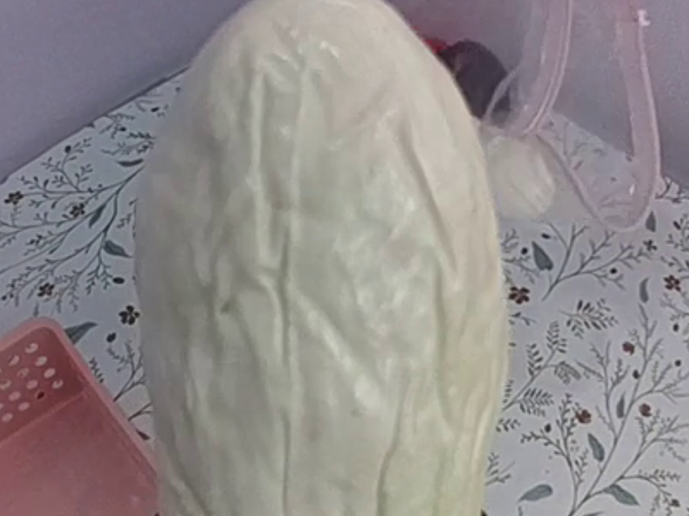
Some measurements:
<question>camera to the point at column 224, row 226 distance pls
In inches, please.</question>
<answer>2.6 inches</answer>
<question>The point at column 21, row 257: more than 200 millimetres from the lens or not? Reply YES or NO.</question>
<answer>YES</answer>
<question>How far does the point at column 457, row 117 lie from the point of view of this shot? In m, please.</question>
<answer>0.071 metres</answer>
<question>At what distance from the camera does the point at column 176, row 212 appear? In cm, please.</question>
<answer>6.8 centimetres</answer>
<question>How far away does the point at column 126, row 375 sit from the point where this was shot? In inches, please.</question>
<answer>15.9 inches</answer>
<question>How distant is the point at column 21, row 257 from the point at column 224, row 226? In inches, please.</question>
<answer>18.8 inches</answer>
